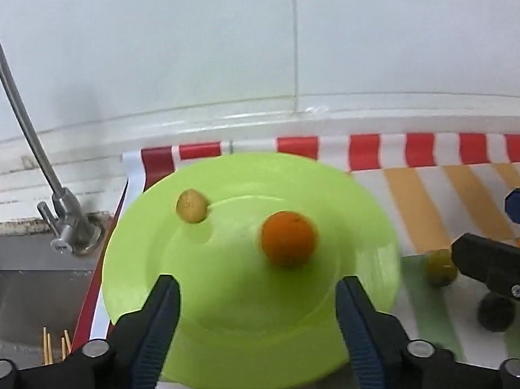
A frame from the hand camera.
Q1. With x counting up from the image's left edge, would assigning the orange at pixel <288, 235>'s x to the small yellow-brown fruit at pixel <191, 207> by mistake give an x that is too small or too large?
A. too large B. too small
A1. A.

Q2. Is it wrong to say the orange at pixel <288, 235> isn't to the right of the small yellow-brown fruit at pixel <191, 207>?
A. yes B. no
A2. A.

